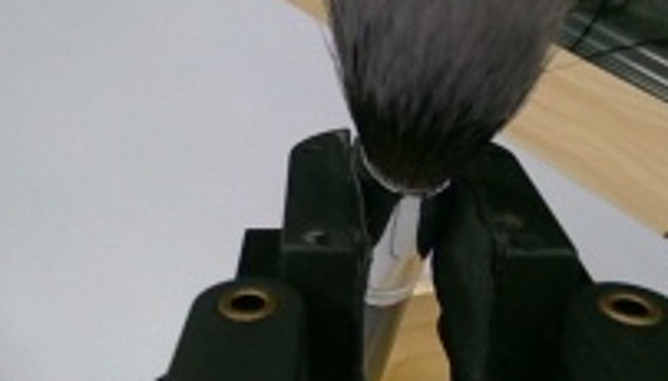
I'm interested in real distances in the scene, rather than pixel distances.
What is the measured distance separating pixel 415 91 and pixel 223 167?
1.199 feet

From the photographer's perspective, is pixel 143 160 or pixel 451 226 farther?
pixel 143 160

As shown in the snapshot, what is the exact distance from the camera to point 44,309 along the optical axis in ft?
1.281

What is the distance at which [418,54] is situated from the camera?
6.8cm

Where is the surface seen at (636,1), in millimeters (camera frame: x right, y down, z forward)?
(604, -377, 1417)

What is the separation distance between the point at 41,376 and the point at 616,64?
1.226 meters

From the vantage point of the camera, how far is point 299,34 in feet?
1.580

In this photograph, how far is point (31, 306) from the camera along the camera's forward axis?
39.2cm

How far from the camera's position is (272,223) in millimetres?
400

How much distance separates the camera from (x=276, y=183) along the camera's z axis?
41.5 centimetres

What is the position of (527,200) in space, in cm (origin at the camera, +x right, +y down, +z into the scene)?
(2.3, 0.1, 8.5)

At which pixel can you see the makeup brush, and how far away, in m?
(444, 1), 0.066 m

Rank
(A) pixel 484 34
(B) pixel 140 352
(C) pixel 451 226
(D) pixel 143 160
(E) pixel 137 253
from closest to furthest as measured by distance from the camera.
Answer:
(A) pixel 484 34 < (C) pixel 451 226 < (B) pixel 140 352 < (E) pixel 137 253 < (D) pixel 143 160

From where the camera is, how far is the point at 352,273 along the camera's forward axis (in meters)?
0.076

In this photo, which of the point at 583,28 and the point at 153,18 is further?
the point at 583,28

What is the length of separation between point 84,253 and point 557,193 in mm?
263

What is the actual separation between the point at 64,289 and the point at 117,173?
7.7cm

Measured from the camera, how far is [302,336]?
6.7cm
